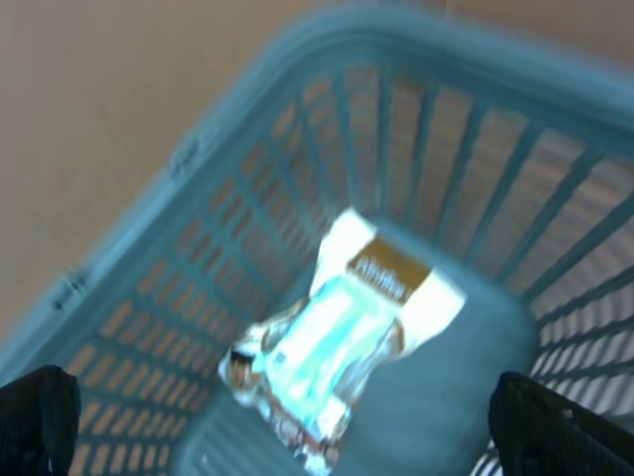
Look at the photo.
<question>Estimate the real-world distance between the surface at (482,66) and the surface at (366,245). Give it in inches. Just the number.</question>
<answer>9.1</answer>
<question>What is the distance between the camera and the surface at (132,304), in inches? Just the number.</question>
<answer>11.1</answer>
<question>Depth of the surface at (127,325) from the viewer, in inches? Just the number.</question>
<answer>11.3</answer>
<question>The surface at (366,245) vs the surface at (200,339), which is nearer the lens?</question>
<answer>surface at (200,339)</answer>
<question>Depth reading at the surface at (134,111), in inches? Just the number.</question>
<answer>14.0</answer>
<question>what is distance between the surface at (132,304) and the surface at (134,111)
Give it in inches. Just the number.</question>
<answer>6.9</answer>
